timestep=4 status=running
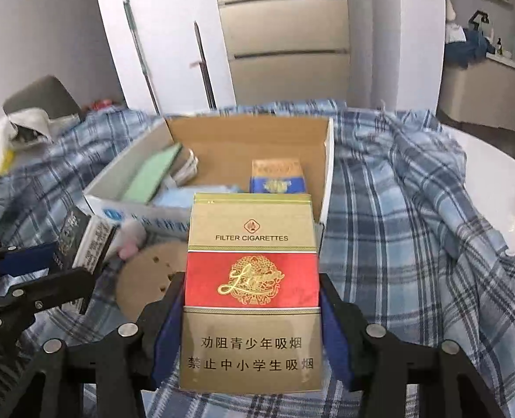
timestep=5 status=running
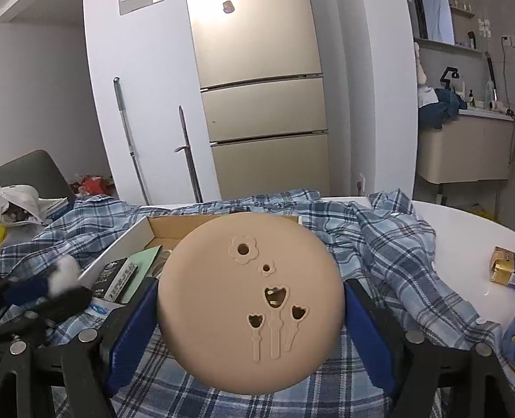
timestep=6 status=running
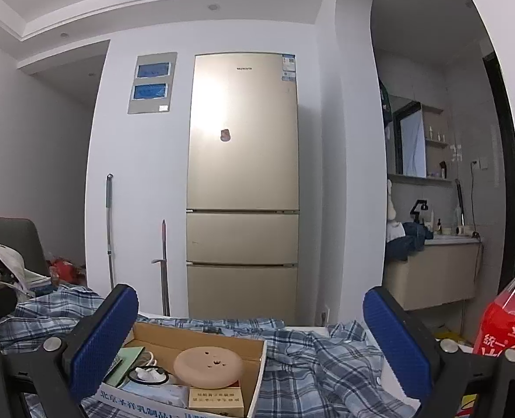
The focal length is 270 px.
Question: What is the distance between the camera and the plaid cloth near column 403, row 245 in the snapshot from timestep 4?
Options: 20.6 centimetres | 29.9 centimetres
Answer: 20.6 centimetres

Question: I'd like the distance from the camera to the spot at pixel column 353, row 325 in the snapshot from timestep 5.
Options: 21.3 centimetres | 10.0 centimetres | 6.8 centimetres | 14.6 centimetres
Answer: 10.0 centimetres

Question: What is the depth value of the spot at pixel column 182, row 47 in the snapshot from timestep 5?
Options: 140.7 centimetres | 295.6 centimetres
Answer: 140.7 centimetres

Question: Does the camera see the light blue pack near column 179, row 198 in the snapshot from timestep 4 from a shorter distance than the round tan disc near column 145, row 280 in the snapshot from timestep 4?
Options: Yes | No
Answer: No

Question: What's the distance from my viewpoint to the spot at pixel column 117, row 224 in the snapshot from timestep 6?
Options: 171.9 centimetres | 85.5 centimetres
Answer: 171.9 centimetres

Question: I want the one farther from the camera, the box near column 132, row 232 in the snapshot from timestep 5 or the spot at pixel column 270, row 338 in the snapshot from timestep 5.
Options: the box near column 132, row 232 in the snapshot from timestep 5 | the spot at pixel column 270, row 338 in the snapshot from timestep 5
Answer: the box near column 132, row 232 in the snapshot from timestep 5

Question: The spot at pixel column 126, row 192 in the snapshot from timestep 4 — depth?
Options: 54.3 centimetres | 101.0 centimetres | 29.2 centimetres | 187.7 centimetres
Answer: 29.2 centimetres

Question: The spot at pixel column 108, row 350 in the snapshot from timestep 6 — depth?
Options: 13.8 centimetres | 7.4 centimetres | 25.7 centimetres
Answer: 7.4 centimetres

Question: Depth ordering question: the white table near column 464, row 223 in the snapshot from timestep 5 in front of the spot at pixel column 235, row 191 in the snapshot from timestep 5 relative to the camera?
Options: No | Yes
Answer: Yes

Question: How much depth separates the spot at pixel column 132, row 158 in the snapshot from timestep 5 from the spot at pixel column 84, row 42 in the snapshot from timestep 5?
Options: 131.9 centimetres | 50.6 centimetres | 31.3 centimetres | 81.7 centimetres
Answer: 81.7 centimetres

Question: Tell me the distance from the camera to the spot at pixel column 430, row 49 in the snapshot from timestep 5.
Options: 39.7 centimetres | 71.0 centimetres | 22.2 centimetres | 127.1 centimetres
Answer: 127.1 centimetres

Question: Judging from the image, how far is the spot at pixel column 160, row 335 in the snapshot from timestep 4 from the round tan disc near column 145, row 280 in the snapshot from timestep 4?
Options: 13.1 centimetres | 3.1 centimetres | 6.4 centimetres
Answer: 13.1 centimetres

